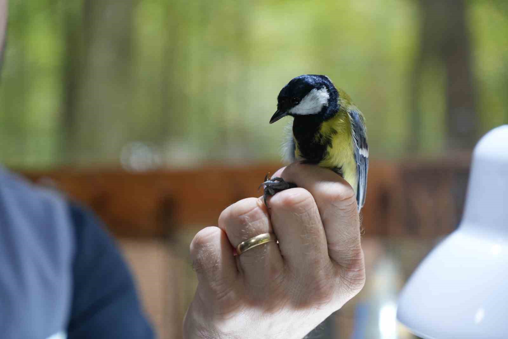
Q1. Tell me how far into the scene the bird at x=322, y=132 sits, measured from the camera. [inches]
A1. 13.8

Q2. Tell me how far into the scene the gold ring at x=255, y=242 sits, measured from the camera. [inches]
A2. 12.7

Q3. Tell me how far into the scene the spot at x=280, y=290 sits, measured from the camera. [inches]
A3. 12.7

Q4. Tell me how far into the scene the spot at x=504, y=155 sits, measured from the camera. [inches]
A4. 14.0

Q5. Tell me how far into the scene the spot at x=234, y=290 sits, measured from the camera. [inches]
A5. 12.8

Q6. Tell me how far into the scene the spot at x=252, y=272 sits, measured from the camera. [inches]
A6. 12.7

